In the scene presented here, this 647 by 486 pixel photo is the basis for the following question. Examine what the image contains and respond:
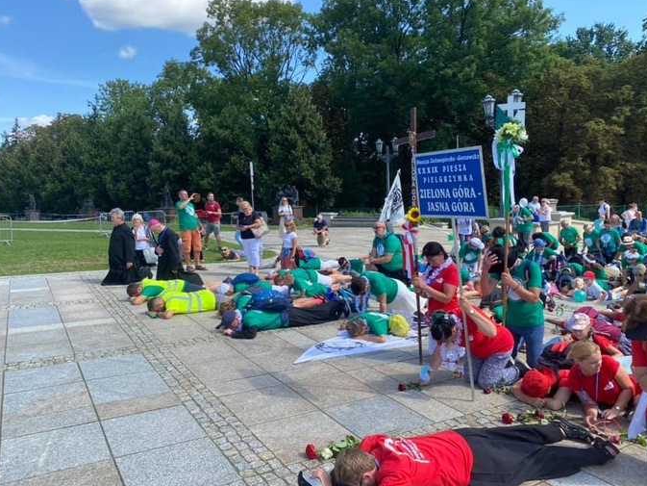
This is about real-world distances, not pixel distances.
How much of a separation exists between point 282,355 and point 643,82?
3711 cm

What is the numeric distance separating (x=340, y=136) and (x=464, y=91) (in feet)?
40.4

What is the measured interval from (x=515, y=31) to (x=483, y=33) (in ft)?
8.50

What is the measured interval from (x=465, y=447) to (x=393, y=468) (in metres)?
0.66

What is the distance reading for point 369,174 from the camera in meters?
42.0

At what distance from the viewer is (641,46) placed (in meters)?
41.9

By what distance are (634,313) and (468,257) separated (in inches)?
303

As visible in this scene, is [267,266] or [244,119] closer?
[267,266]

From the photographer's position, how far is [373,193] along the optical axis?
42.3 metres

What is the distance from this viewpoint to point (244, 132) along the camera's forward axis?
124 feet

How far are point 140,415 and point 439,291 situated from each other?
10.8 feet

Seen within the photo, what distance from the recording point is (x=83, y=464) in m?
3.99

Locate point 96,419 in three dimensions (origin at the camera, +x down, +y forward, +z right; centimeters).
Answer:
(162, 480, -209)

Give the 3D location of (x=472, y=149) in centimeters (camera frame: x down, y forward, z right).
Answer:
(-87, 488, 139)

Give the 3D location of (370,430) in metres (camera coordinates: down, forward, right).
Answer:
(1.60, 4.45, 0.40)

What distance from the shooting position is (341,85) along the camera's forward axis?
39168 millimetres

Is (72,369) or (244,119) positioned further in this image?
(244,119)

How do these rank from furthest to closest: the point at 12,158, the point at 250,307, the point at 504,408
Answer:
the point at 12,158 → the point at 250,307 → the point at 504,408

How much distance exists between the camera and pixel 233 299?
855cm

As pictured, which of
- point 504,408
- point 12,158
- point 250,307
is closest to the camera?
point 504,408

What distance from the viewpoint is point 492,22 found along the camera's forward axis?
1360 inches

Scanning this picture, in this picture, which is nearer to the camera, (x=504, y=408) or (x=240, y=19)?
(x=504, y=408)

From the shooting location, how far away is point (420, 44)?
3526cm
